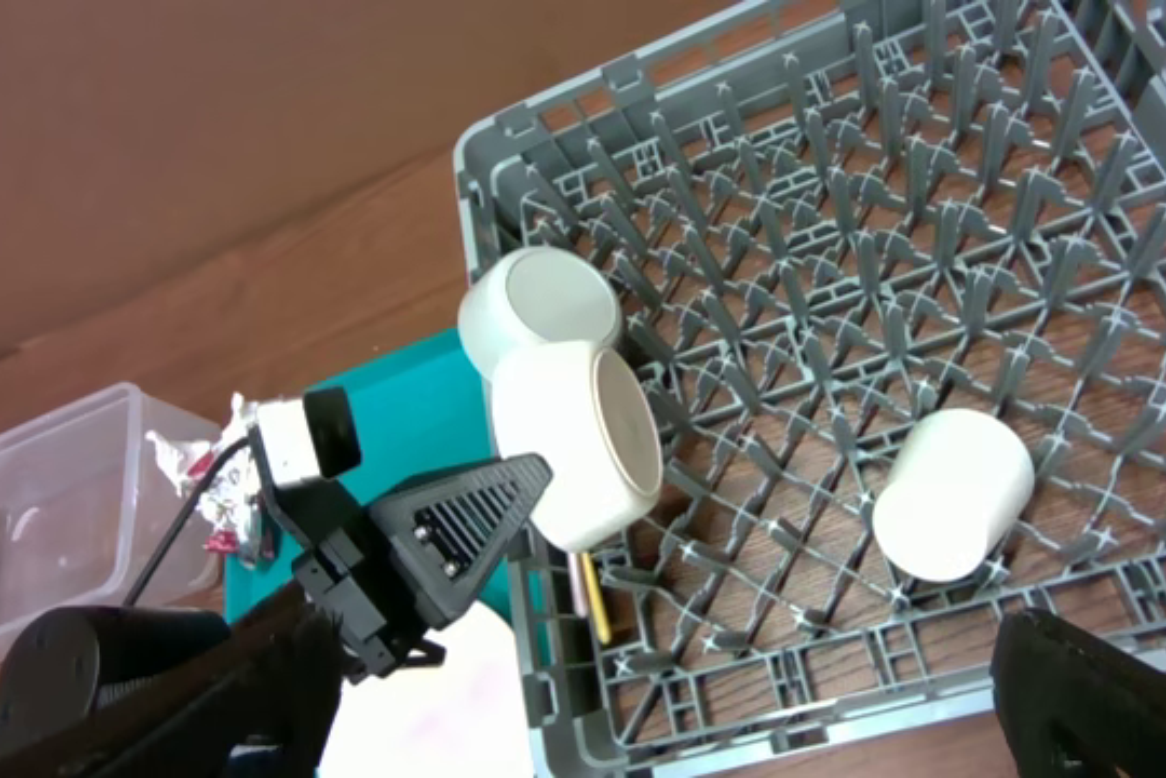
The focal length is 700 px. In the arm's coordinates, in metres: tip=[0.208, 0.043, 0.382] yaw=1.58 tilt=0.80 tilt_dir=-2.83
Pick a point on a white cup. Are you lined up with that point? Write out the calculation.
White cup: pixel (961, 478)
Where the gripper would land if lowered straight down: (849, 628)
Offset right in the image ~ 0.067 m
Offset up in the image ~ 0.071 m
Image right, in the arm's axes = (cos(yaw), sin(yaw)) = (cos(1.58), sin(1.58)) = (-0.009, 1.000)
Image up, in the arm's axes = (-sin(yaw), cos(yaw)) = (-1.000, -0.009)
Move = offset right * image right + offset up * image up = 0.067 * (-0.009, 1.000) + 0.071 * (-1.000, -0.009) = (-0.072, 0.066) m
Goal = tip + move = (0.208, 0.043) + (-0.072, 0.066) = (0.136, 0.109) m
Distance to move = sqrt((-0.072)**2 + 0.066**2) = 0.098 m
Lined up (within 0.02 m)? 0.098 >= 0.02, so no
